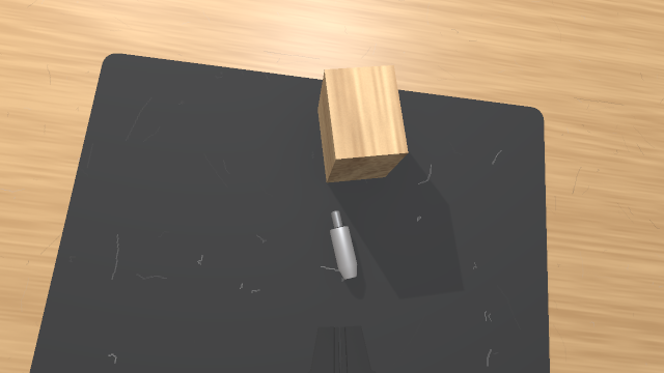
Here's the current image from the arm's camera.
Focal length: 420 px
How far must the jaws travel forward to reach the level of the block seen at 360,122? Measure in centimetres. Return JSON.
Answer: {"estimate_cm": 8.7}
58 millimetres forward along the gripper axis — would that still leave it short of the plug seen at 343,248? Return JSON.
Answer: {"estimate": true}
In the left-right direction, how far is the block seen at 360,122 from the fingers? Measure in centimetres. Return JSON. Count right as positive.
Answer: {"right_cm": 1.2}
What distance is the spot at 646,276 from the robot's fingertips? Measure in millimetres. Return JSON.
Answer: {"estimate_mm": 238}
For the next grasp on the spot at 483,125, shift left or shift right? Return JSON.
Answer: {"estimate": "right"}
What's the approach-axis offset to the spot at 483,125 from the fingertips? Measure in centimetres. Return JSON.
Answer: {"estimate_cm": 15.3}
